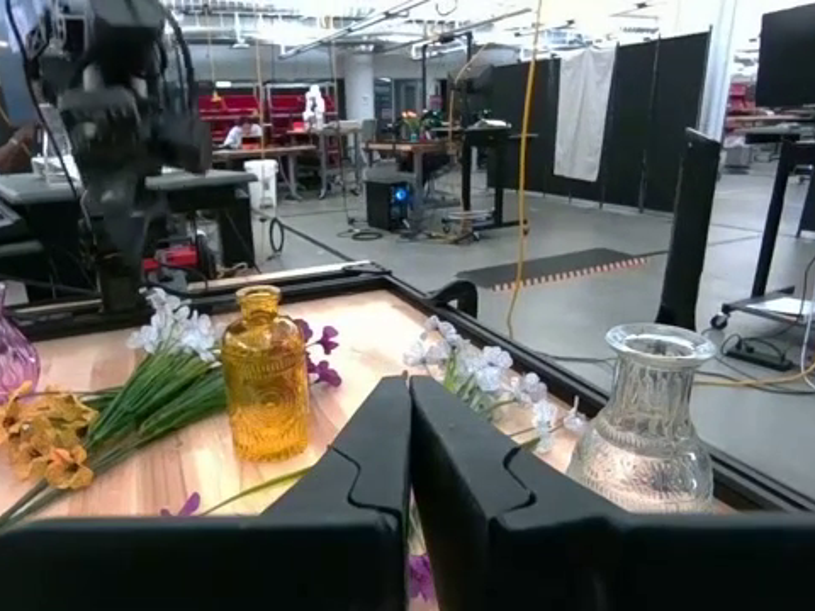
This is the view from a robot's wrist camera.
### Measure the width of the yellow vase at pixel x=264, y=338 from the image. Roughly is fine.
2 inches

### What is the real-world size of the yellow vase at pixel x=264, y=338 at its longest? Roughly is fine.
5 inches

